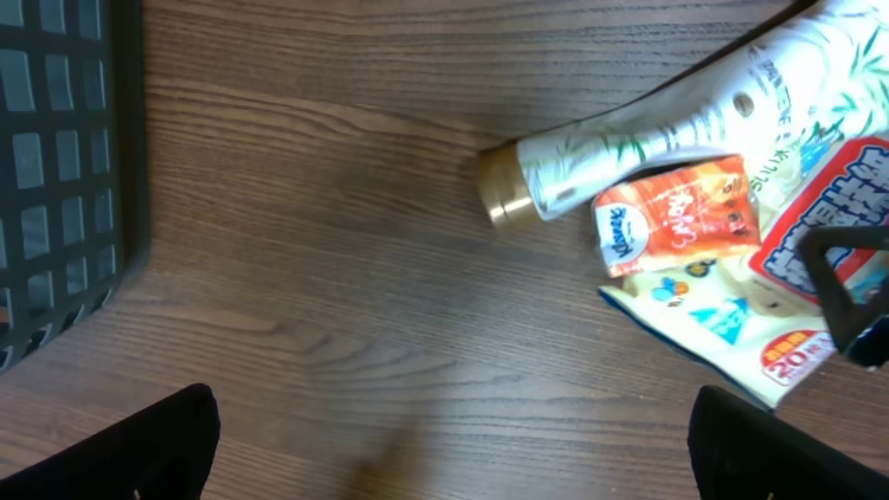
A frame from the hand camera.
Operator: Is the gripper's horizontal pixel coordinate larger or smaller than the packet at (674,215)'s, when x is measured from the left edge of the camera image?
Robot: smaller
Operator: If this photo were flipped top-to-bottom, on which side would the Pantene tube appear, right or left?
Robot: right
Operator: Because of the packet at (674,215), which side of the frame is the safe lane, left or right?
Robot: left
